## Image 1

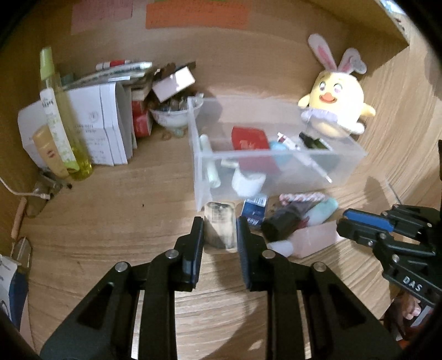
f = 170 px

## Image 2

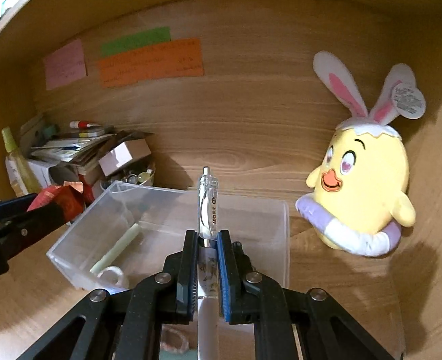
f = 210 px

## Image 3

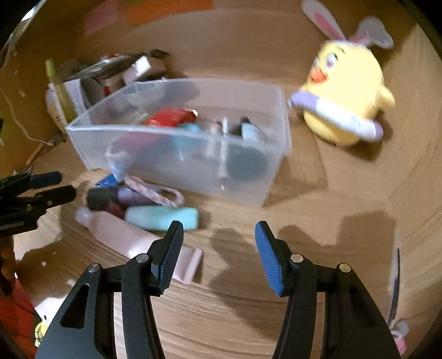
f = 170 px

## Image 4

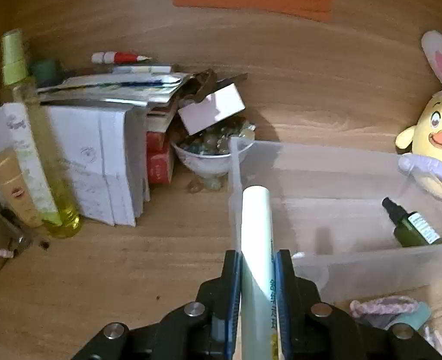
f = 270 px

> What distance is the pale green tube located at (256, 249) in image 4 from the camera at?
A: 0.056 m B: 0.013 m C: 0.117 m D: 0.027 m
C
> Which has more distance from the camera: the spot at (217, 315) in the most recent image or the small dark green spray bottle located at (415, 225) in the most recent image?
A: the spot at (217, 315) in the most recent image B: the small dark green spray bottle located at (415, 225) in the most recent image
B
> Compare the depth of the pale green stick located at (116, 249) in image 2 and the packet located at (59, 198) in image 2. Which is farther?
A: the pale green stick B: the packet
A
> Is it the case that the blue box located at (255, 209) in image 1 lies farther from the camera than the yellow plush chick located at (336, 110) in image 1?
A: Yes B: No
B
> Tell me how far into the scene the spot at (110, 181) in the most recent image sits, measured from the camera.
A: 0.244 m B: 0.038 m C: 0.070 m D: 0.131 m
A
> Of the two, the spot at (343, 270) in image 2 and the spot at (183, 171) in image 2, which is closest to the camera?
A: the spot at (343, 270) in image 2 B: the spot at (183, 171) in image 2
A
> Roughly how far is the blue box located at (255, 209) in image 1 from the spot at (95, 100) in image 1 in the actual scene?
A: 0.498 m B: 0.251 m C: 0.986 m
B
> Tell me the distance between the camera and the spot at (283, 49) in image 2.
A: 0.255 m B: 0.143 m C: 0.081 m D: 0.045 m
A
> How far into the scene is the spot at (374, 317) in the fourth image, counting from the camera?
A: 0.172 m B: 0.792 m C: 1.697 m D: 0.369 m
A
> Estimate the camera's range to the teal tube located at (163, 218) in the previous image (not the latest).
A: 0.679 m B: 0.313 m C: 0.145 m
C
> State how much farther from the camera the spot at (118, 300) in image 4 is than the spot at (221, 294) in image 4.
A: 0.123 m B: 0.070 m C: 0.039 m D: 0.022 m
A
